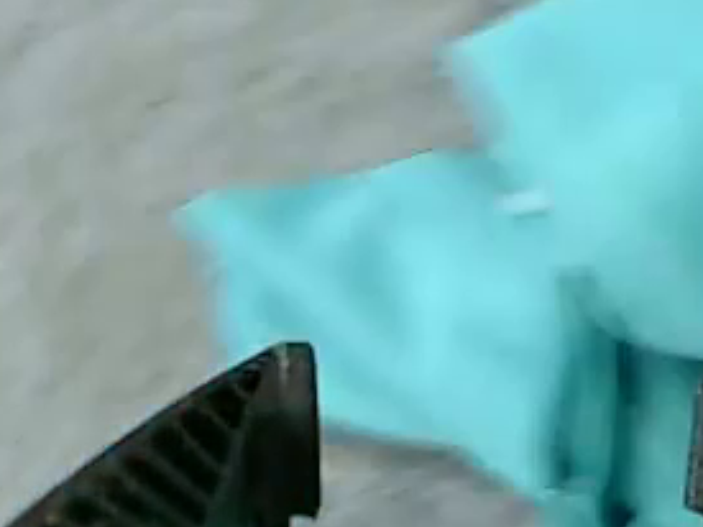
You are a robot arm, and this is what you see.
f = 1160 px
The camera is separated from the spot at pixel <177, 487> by 10.8cm.
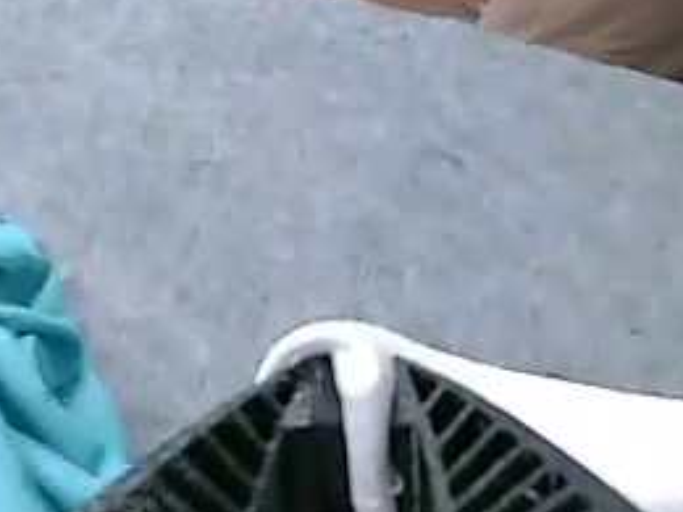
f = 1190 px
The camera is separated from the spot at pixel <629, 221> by 49.4cm.
